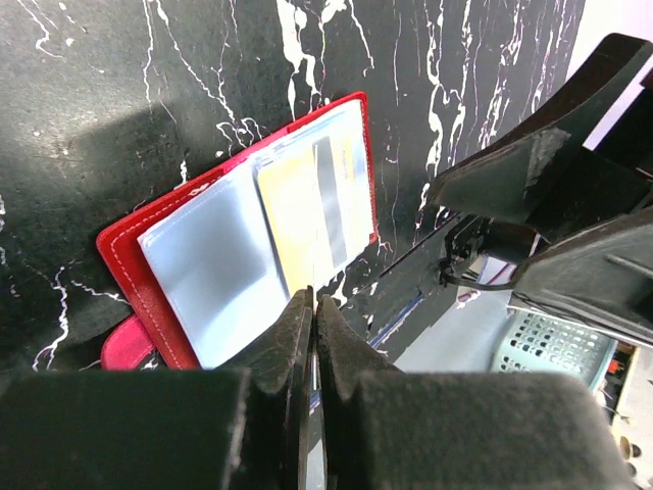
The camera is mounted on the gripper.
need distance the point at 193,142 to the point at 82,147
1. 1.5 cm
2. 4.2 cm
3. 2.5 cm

2.

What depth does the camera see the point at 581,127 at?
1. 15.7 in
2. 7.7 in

2.

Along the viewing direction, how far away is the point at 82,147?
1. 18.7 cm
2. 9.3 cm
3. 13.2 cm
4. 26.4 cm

3.

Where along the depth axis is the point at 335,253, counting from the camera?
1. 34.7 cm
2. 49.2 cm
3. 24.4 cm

3.

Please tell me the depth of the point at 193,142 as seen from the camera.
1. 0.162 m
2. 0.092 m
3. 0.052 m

1.

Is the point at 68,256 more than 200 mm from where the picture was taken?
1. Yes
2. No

2.

